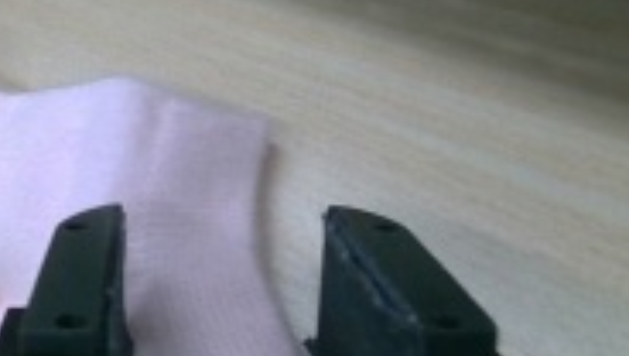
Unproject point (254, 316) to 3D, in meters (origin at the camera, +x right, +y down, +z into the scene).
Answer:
(-0.008, 0.018, 0.098)

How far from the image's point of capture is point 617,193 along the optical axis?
0.120 m

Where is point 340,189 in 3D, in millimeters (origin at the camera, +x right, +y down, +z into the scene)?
(4, 2, 126)

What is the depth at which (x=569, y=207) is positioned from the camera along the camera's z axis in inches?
4.70

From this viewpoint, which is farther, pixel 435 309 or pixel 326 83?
pixel 326 83

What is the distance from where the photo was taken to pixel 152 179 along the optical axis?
0.360 ft

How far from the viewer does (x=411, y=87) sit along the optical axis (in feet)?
0.440

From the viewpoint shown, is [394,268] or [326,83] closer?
[394,268]

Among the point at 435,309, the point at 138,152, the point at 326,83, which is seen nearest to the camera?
the point at 435,309

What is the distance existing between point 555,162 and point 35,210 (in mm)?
81

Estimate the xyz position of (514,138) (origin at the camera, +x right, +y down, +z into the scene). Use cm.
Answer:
(3.0, -0.6, 12.6)

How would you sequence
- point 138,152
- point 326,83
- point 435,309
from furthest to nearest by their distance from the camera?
point 326,83, point 138,152, point 435,309

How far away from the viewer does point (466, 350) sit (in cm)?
7.0

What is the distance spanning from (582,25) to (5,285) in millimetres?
103

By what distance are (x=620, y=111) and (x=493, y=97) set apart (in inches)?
0.71

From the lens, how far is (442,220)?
121 mm

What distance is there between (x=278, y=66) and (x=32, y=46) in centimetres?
5.5

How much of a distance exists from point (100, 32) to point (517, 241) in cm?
9.1

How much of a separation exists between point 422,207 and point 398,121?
17mm

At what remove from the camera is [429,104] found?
0.132 m

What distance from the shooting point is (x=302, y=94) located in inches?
5.38

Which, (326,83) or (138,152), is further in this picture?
(326,83)

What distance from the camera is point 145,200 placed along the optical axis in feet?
0.351
